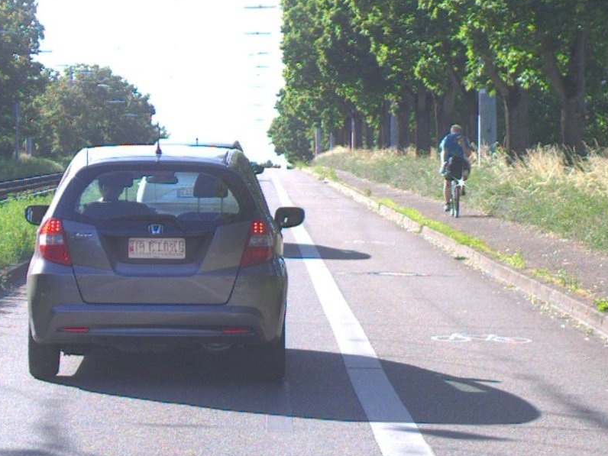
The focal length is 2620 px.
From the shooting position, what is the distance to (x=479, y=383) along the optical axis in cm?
1717

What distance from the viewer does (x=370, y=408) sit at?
50.6 feet

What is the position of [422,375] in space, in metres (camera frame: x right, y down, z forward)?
(0.80, 0.99, 17.75)

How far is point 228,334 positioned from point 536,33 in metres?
34.5

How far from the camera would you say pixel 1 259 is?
2632 centimetres

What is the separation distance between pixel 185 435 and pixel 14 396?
7.86ft

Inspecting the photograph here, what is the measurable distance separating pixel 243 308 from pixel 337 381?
160cm

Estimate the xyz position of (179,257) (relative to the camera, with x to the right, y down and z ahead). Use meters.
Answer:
(-0.75, 0.18, 15.80)

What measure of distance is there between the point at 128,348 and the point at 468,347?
16.2 feet

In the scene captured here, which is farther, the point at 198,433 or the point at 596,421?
the point at 596,421

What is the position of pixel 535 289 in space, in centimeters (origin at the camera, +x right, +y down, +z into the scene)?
(247, 66, 2828)

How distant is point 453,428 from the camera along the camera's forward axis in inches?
572

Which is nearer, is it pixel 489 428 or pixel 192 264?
pixel 489 428

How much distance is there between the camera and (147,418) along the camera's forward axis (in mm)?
14681

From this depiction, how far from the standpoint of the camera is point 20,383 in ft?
53.5

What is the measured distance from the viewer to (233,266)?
1580 cm

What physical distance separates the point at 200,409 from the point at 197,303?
0.82 meters

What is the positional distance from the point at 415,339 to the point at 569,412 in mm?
5321

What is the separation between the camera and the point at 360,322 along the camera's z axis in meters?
22.5

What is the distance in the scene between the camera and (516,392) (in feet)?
54.4
